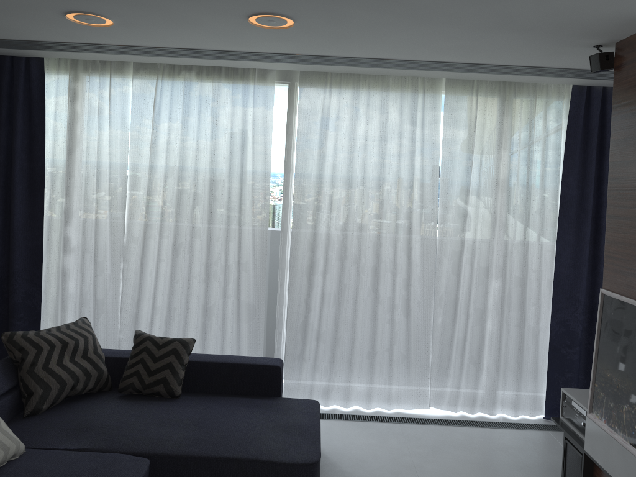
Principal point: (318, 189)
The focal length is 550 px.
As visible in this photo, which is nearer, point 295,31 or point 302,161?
point 295,31

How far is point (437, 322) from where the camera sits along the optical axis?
420 cm

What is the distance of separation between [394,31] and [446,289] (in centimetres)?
211

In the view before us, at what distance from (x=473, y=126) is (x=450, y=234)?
843 mm

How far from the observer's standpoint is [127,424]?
2.98 metres

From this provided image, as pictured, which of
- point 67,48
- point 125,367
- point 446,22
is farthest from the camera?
point 67,48

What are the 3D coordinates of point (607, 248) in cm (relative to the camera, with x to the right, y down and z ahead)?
(157, 32, 298)

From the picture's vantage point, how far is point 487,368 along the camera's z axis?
13.8 ft

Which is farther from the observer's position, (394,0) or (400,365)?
(400,365)

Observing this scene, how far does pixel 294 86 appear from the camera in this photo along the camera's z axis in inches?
170

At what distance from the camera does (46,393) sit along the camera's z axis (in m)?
3.11

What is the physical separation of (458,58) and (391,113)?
83 centimetres

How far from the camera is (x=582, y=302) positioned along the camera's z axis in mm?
4149

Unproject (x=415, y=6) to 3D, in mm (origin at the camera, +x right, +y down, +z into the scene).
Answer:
(459, -864, 2589)

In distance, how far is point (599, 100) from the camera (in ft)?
13.6

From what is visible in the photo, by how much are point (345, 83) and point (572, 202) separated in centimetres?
196

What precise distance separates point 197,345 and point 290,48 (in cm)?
238

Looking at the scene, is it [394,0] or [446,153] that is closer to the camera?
[394,0]

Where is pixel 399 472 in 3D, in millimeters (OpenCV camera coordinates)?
(489, 1693, 3284)

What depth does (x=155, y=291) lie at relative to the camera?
13.9ft

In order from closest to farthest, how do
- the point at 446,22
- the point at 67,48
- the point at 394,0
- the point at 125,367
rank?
the point at 394,0 → the point at 446,22 → the point at 125,367 → the point at 67,48

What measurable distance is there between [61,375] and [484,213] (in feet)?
10.2

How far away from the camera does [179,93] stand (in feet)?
14.0
